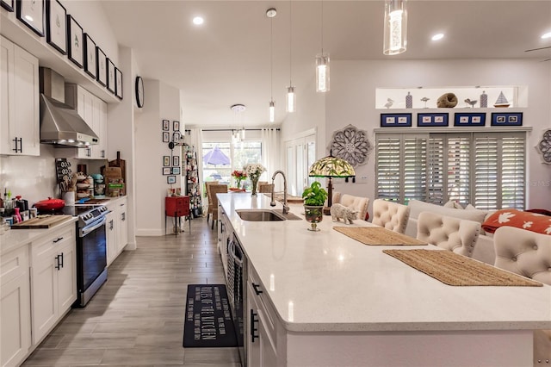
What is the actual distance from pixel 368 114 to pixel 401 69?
1.01 meters

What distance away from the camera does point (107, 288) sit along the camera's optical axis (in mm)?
3533

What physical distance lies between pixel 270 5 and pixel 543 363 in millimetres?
4483

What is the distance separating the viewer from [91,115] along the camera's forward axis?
170 inches

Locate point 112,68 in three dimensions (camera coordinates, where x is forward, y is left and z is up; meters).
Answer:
(4.59, 2.39, 1.68)

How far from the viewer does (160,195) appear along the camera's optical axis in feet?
20.5

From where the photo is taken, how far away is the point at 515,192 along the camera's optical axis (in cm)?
578

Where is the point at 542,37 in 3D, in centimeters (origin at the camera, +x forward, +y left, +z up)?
(509, -434, 237)

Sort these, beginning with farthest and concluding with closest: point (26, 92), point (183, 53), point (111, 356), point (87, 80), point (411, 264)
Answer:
1. point (183, 53)
2. point (87, 80)
3. point (26, 92)
4. point (111, 356)
5. point (411, 264)

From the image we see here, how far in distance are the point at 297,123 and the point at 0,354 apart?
6607 mm

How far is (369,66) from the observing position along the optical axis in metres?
5.64

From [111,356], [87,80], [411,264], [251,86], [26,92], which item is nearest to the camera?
[411,264]

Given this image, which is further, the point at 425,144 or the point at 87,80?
the point at 425,144

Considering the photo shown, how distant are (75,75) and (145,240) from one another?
320 cm

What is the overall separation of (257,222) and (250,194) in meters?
2.76

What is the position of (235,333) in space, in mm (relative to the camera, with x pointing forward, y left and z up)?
(2609, 333, -1249)

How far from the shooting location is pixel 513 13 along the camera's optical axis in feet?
14.8

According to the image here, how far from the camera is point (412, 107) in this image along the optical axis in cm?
584

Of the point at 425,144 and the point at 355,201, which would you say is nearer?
the point at 355,201

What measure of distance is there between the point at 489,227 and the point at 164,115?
18.8 feet

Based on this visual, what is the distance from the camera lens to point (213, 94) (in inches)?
280

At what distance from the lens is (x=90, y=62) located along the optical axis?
377 cm

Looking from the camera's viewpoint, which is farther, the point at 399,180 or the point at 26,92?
the point at 399,180
